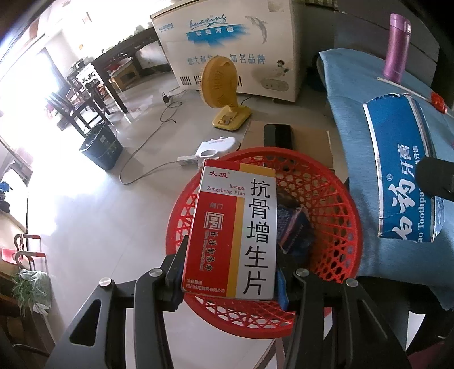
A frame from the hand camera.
Width-wise, the red-and-silver cardboard medicine box comes in at 4.5 cm.
The image puts the round red plastic lattice basket at a depth of 19.4 cm.
The red-and-silver cardboard medicine box at pixel (233,230) lies at a distance from the round red plastic lattice basket at pixel (337,210) of about 17.7 cm.
